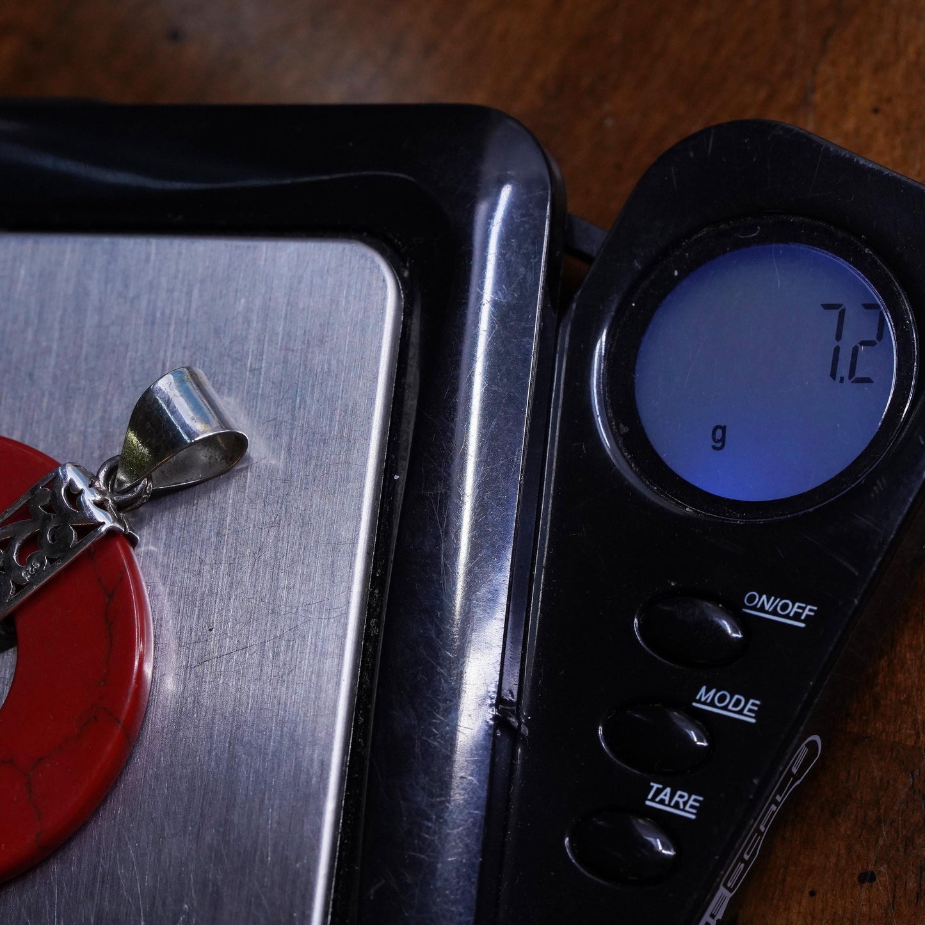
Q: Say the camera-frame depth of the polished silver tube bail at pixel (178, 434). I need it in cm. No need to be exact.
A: Roughly 13 centimetres.
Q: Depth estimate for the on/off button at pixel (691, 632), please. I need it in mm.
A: I'd estimate 122 millimetres.
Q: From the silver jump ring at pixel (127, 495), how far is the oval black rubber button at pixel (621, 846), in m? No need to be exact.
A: 0.05 metres or so.
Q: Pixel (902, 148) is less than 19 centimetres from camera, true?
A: Yes
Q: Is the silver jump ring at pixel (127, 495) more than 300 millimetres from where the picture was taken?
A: No
